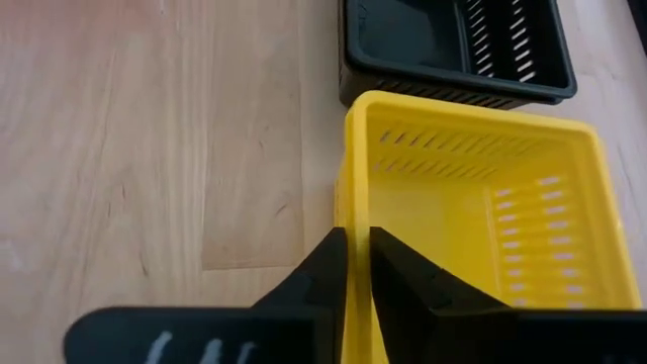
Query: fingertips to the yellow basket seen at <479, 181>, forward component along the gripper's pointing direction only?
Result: 7.2 cm.
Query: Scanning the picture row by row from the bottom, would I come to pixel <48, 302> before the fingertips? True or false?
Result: True.
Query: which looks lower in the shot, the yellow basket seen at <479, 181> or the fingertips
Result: The fingertips.
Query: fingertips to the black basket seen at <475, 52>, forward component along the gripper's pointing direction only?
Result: 12.9 cm.
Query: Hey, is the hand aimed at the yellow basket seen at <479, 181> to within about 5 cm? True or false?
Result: False.
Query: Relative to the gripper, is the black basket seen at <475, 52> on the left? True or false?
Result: False.
